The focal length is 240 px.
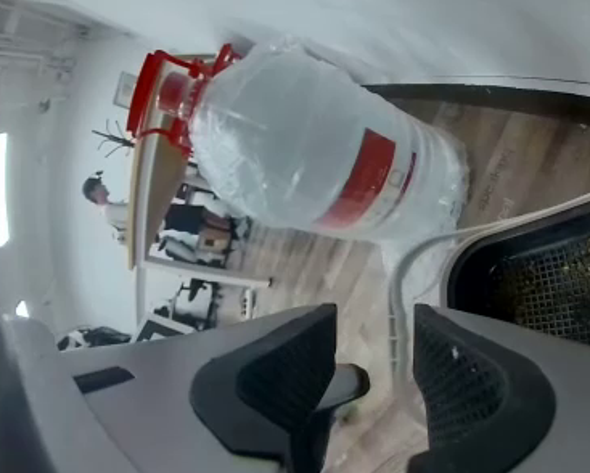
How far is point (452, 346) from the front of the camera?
0.07m

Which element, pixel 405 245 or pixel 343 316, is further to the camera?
pixel 343 316

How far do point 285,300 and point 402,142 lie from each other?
38.75 inches

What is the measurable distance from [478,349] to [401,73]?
509 mm

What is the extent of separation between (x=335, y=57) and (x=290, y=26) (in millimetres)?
131

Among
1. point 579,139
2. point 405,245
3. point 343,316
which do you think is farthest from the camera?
point 343,316

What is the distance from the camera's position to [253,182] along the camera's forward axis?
11.40 inches

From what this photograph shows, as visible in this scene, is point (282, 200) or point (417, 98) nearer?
point (282, 200)

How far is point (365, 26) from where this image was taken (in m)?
0.29

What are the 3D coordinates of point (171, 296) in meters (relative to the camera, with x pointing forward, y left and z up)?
(3.295, 1.643, -0.813)

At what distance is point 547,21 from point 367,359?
2.411 feet

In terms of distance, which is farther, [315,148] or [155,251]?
[155,251]

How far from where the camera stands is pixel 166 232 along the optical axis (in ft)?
8.32

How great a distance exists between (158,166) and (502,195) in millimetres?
1130

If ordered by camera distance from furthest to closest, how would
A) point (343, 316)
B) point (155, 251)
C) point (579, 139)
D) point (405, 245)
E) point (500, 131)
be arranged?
point (155, 251)
point (343, 316)
point (405, 245)
point (500, 131)
point (579, 139)

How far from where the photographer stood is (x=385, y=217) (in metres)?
0.34

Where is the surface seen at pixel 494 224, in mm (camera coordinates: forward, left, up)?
(281, -289, 6)

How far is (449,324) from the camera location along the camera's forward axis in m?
0.08

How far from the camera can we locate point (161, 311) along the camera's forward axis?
330.8cm

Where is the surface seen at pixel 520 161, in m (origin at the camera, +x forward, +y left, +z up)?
(0.242, -0.322, 0.099)

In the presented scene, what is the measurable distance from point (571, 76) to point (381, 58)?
0.35 metres

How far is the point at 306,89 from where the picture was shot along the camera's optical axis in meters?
0.25

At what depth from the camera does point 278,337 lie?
8.9 cm
